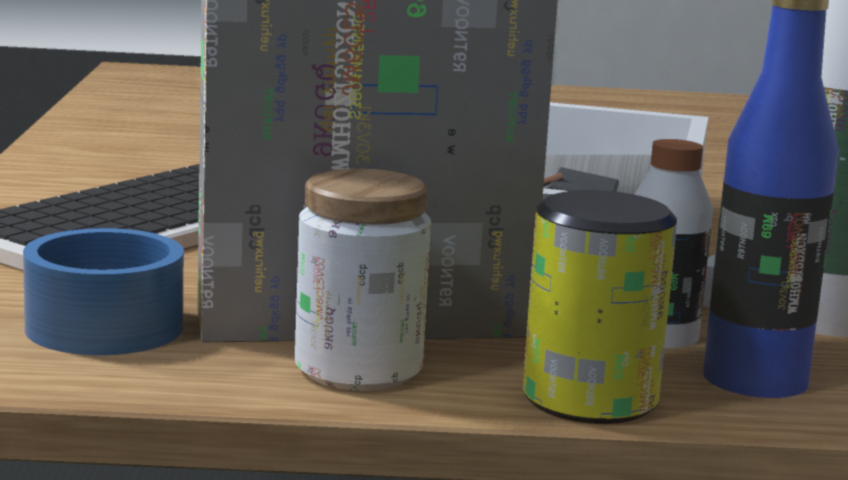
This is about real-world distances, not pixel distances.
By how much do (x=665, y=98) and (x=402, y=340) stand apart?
948 millimetres

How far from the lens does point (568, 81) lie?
372.2cm

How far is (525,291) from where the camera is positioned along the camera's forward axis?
0.942 metres

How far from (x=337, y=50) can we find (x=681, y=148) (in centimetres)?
21.2

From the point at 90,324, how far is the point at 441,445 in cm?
21.5

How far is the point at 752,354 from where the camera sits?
87.2cm

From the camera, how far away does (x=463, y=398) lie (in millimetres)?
852

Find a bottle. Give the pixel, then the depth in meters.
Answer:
[775,216], 0.849 meters

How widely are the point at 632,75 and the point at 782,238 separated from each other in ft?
9.544

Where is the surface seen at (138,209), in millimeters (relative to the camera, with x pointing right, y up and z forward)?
(-203, 22, 1119)

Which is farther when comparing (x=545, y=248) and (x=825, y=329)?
(x=825, y=329)

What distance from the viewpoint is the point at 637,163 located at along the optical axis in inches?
44.38

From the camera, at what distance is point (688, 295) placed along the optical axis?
942mm

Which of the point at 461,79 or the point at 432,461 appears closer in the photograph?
the point at 432,461

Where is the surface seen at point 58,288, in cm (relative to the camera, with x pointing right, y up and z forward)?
(-20.4, -2.7, 87.8)

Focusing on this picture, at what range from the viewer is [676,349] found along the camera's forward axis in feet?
3.104

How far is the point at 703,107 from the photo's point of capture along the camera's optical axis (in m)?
1.693

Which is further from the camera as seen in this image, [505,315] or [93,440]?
[505,315]
